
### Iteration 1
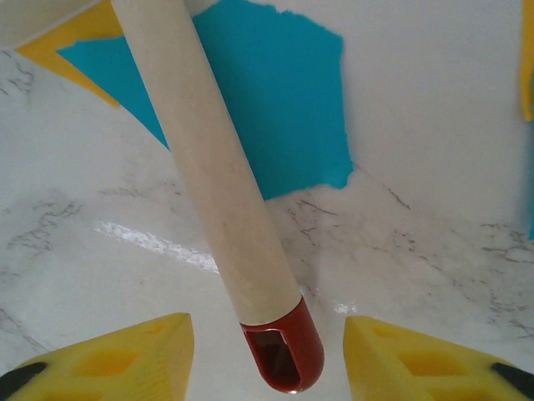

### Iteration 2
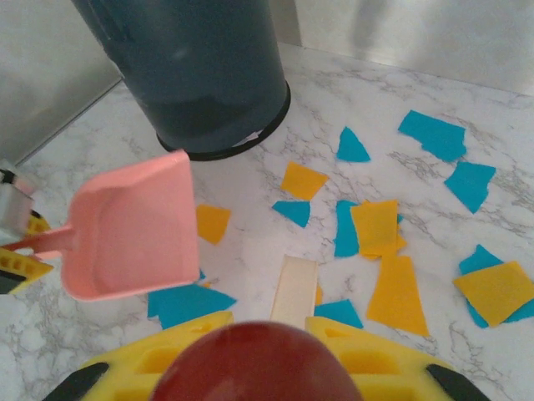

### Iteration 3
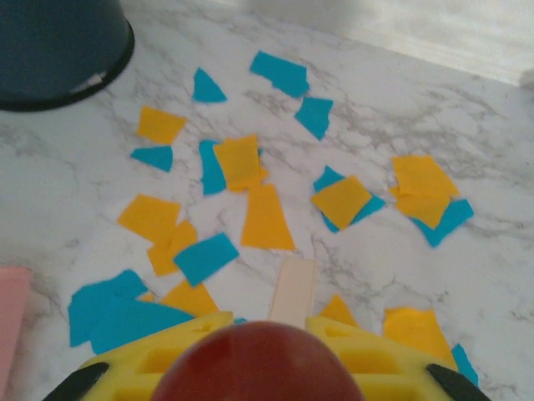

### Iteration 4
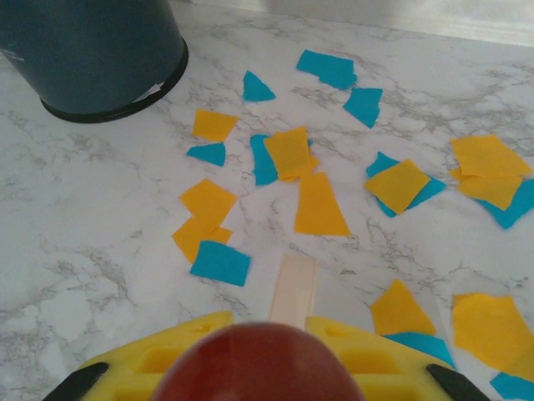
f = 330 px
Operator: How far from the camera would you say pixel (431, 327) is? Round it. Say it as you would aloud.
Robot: eleven inches
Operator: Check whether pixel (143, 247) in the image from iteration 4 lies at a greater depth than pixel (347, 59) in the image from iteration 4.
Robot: no
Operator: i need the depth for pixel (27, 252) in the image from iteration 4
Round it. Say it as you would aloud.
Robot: fourteen inches
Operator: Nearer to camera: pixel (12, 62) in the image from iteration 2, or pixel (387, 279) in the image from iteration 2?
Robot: pixel (387, 279) in the image from iteration 2
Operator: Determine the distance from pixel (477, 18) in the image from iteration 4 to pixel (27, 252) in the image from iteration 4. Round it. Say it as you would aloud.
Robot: twenty-five inches
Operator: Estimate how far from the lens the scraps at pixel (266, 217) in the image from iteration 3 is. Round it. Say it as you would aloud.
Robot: fourteen inches
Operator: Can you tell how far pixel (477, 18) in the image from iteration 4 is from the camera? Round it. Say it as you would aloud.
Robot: seventeen inches
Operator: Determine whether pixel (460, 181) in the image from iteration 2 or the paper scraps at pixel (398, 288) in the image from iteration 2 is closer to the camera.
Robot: the paper scraps at pixel (398, 288) in the image from iteration 2
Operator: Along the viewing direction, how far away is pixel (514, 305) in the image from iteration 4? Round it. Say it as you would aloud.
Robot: eleven inches
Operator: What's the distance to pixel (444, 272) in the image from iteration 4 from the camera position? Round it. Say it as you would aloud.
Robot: twelve inches
